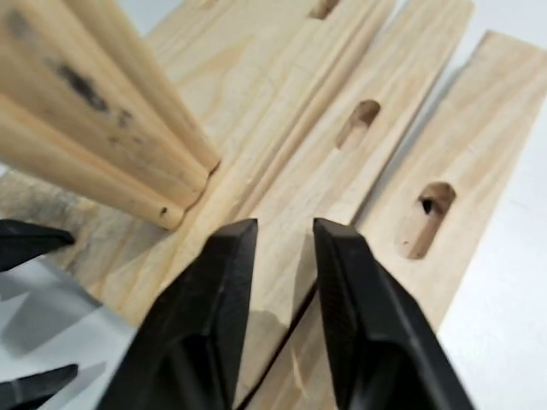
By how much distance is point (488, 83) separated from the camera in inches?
4.43

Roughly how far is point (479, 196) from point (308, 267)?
6.9 cm

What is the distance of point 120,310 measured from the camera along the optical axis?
0.109 m

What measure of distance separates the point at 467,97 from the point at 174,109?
122 mm

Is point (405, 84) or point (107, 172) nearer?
point (107, 172)

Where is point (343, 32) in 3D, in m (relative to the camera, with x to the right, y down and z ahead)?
(0.035, -0.099, 0.138)

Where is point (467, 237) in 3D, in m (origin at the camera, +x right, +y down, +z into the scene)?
(0.069, 0.007, 0.094)

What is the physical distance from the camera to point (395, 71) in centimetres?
12.5

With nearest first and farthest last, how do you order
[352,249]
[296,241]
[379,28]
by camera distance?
[352,249] < [296,241] < [379,28]

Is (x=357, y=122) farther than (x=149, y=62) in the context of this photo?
Yes

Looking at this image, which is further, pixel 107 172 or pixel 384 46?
pixel 384 46

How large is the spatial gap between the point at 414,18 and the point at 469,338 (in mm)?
155

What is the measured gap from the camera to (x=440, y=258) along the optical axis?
0.094 metres

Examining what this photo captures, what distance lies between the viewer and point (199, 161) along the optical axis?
0.113 m

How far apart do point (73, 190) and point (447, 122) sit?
13.9 cm

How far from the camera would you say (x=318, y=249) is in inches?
3.76

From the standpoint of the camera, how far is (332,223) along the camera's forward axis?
97mm

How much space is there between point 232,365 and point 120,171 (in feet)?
0.221

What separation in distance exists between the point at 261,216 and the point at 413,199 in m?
0.061

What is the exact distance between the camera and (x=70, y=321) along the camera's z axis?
12.5 cm

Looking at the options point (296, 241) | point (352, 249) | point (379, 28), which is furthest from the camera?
point (379, 28)

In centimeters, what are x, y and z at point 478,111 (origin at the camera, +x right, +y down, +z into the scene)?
(8.5, -4.5, 11.0)

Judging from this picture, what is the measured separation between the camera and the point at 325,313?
0.270 ft
